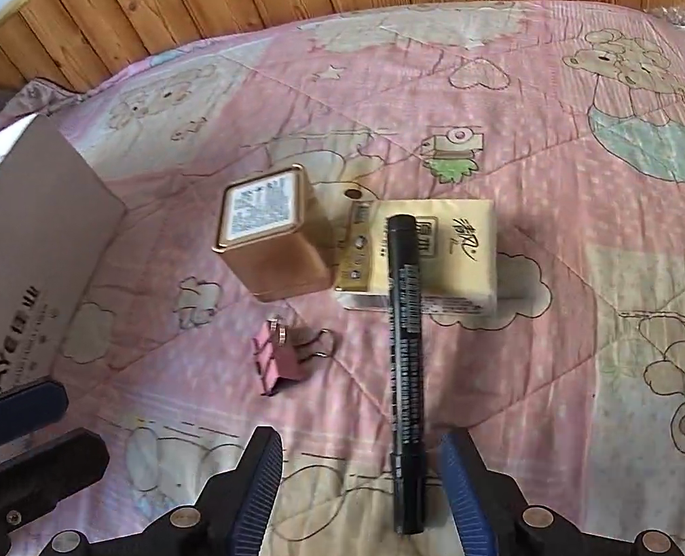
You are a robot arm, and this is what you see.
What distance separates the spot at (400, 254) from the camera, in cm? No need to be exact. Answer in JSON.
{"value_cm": 18}
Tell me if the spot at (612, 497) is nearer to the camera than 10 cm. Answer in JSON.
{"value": false}
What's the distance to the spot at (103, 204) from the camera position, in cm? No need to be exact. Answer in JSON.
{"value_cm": 29}
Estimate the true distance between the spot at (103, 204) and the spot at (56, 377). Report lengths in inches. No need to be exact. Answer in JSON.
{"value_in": 5}
